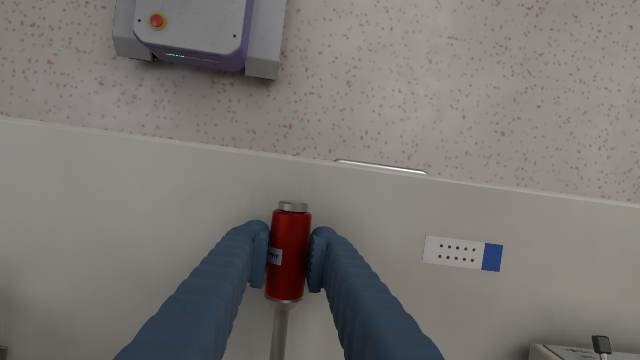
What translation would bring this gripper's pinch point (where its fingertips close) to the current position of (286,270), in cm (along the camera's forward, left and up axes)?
(-1.8, 0.0, -0.9)

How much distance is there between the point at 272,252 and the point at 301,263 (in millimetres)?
24

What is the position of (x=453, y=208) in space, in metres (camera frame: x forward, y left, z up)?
(0.345, -0.126, -0.027)

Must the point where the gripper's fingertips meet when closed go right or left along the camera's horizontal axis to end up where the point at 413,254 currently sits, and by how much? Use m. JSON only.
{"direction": "right", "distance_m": 0.114}

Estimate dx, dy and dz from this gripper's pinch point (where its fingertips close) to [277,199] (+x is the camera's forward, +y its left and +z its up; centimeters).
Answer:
(3.8, 1.3, 4.2)

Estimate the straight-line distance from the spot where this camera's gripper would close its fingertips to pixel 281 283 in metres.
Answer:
0.03

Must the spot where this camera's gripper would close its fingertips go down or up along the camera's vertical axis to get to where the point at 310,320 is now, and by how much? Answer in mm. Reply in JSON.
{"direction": "down", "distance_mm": 70}

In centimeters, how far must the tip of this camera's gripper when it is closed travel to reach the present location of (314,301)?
7.1

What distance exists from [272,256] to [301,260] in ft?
0.07

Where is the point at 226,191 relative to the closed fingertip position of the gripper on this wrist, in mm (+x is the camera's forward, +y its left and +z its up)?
(34, 59, 50)

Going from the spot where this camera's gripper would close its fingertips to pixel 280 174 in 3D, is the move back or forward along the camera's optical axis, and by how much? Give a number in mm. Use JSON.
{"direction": "forward", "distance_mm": 37}

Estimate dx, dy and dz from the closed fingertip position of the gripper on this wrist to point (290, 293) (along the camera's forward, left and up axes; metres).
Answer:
(-0.016, -0.003, -0.027)

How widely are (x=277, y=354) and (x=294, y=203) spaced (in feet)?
0.40

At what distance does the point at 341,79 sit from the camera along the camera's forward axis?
1.27 meters

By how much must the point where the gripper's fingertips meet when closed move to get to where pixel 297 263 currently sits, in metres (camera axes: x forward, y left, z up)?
(-0.015, -0.009, -0.004)

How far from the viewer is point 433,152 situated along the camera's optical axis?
1303 mm

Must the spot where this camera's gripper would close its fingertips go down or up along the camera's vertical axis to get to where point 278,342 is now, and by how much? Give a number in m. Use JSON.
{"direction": "down", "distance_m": 0.069}

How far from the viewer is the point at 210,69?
124.2 cm

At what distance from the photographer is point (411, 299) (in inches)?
13.59

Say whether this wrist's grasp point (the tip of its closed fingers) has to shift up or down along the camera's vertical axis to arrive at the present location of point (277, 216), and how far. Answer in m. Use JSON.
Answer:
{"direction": "up", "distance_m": 0.032}
